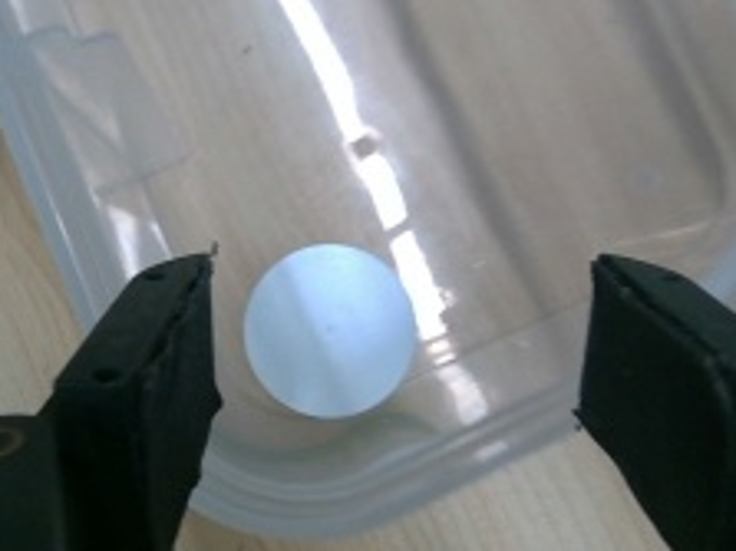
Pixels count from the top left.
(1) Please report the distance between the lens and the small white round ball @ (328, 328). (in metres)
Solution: Depth: 0.162 m.
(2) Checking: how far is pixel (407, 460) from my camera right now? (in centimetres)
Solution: Approximately 22.0 cm.
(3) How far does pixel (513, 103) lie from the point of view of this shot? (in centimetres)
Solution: 23.1 cm from the camera.
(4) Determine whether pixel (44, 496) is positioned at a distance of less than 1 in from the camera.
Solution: no
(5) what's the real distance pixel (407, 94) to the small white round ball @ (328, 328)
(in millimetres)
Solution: 99 mm
